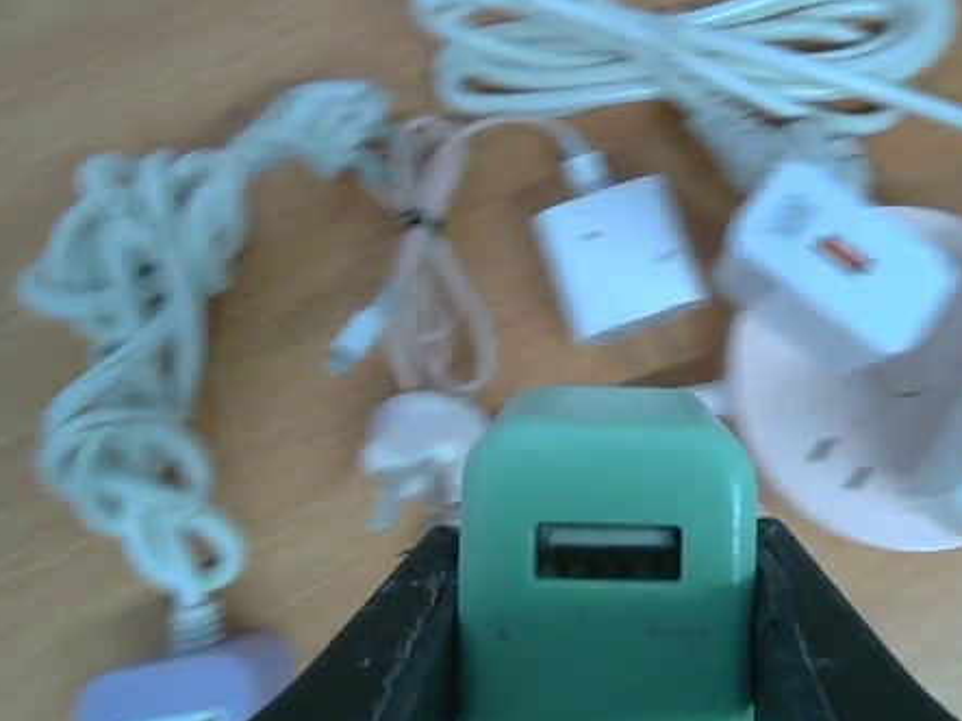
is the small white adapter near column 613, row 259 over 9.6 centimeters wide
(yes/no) no
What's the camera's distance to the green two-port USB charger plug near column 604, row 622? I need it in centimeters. about 7.5 centimeters
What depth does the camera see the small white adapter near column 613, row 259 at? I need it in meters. about 0.257 meters
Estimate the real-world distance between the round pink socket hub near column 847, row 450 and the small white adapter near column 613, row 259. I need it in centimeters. about 8.7 centimeters
